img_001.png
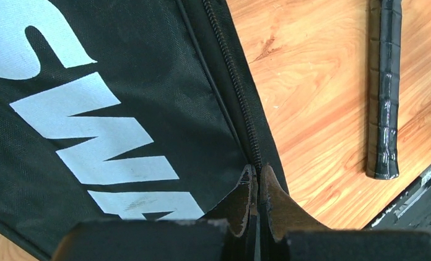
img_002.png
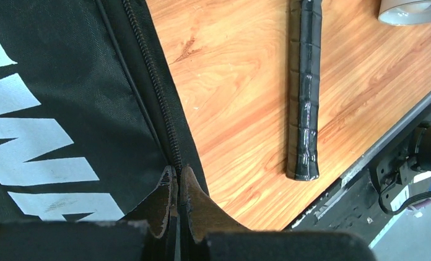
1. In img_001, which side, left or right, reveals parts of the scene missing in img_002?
left
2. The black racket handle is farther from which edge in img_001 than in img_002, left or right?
left
